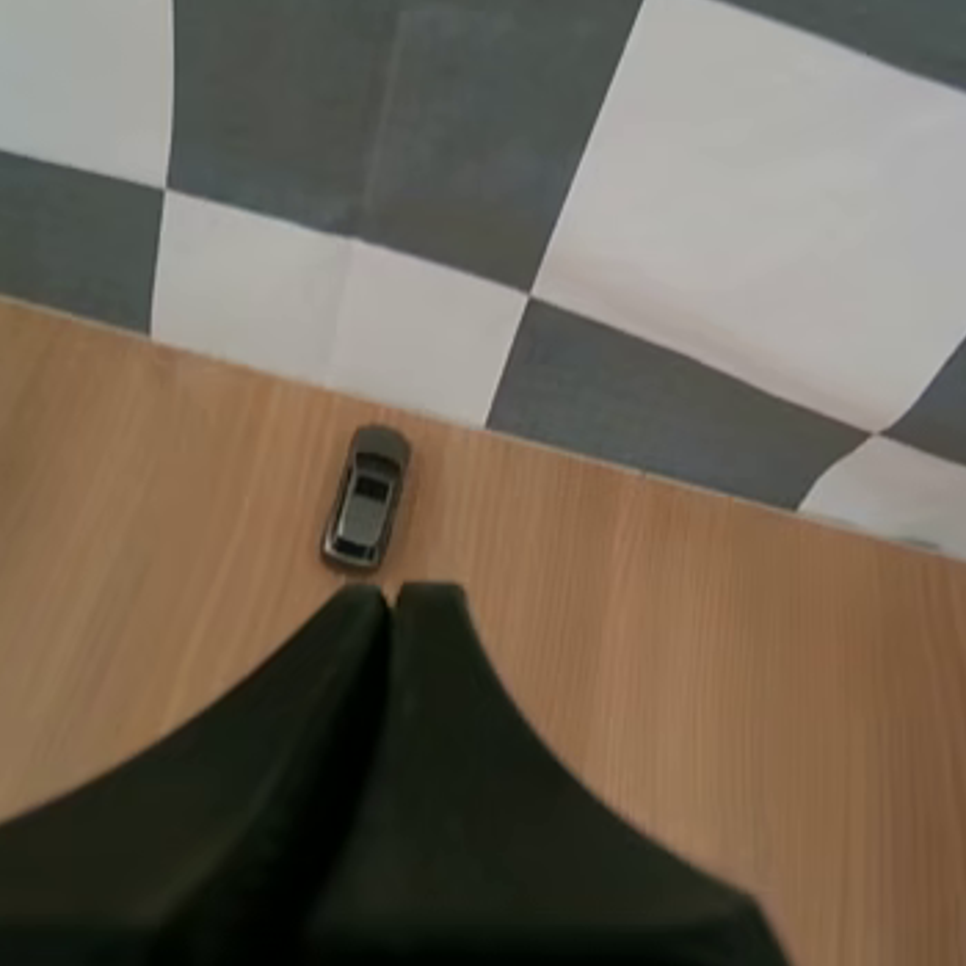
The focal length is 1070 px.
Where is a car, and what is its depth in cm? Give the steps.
Pixel: (357, 539)
Opposite edges: (347, 568), (390, 428)
Span in the image = sqrt((390 - 347)**2 + (568 - 428)**2) = 146 px
True span ~ 6.5 cm
Depth = focal length * true span / span in the image = 1070 * 6.5 / 146 = 47.6 cm
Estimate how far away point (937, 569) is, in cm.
51.8
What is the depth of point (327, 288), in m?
0.464
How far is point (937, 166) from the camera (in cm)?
35.7
